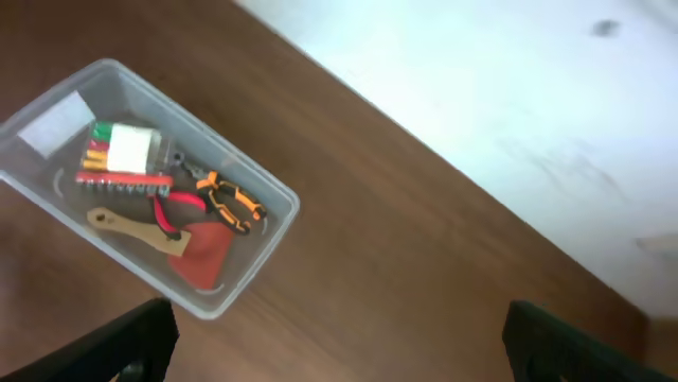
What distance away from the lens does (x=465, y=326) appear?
575 millimetres

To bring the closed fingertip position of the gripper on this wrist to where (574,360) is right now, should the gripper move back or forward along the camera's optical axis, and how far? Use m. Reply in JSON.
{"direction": "back", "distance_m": 0.028}

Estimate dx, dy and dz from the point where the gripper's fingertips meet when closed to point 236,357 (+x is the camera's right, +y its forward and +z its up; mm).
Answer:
(-134, 366, -191)

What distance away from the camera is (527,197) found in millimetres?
632

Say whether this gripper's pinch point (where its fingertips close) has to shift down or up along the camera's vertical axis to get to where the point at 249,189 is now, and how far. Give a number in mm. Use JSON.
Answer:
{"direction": "up", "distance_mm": 35}

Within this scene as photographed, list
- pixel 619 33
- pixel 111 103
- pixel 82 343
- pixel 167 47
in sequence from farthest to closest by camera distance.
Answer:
1. pixel 167 47
2. pixel 111 103
3. pixel 619 33
4. pixel 82 343

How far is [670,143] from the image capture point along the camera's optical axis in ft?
1.420

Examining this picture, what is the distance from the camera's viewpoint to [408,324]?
54.7 cm

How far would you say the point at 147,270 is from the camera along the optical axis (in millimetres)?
463

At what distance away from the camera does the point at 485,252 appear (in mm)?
636

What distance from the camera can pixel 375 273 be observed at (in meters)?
0.559

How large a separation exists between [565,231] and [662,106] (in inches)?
11.89

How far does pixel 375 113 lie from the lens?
2.187ft

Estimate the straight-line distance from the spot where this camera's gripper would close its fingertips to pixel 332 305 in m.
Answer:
0.449

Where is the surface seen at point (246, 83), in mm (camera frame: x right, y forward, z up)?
(-158, 603, 187)

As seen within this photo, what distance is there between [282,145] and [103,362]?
20.86 inches

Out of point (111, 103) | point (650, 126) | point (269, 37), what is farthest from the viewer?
point (269, 37)

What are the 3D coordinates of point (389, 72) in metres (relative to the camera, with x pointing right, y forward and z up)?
(0.092, 0.589, 0.200)

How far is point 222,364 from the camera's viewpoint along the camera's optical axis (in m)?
0.454

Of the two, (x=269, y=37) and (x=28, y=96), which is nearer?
(x=28, y=96)

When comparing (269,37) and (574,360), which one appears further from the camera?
(269,37)

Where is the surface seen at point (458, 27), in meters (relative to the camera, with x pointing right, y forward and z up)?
(0.167, 0.466, 0.221)

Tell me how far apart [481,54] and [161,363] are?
51.6cm

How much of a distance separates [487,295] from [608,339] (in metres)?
0.277

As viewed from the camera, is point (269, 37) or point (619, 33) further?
point (269, 37)

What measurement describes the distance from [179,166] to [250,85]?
0.639 ft

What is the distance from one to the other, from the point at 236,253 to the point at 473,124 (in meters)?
0.433
